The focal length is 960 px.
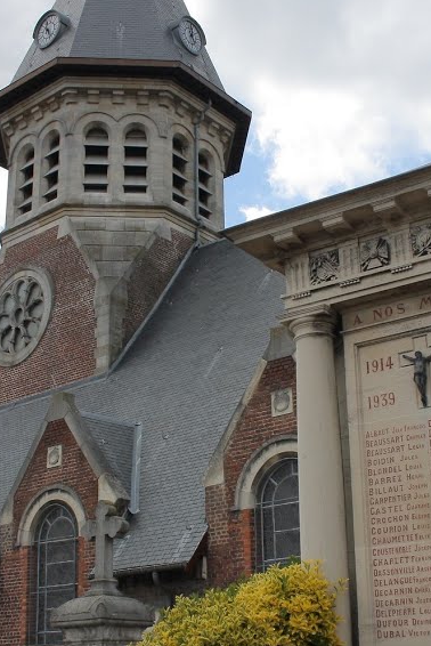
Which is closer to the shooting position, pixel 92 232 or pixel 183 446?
pixel 183 446

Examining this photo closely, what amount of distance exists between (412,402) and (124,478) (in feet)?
36.4

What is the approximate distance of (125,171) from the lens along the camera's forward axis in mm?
27069

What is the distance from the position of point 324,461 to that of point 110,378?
1476 centimetres

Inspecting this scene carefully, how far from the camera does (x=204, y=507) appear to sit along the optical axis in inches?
645

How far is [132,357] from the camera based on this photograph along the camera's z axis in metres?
22.7

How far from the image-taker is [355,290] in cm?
815

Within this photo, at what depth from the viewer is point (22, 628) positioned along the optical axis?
18.6 m

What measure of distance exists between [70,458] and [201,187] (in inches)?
470

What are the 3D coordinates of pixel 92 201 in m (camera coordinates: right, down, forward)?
(-3.30, -3.27, 26.39)

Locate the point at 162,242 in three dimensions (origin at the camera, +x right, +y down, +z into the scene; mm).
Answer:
(-1383, -2102, 25512)

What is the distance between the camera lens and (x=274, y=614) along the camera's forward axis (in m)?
6.93

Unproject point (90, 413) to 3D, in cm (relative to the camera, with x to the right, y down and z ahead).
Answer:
(-264, 193, 2047)

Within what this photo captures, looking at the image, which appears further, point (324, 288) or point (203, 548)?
point (203, 548)

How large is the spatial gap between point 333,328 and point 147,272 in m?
16.4

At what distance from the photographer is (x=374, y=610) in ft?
24.2

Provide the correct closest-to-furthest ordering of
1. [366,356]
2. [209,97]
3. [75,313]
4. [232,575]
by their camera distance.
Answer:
[366,356] → [232,575] → [75,313] → [209,97]

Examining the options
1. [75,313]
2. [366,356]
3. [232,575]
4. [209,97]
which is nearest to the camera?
[366,356]

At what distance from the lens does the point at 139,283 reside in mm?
24208

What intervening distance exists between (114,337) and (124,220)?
4.27 metres

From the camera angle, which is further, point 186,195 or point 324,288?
point 186,195

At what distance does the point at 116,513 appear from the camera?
55.7 ft

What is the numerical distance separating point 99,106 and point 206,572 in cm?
1579
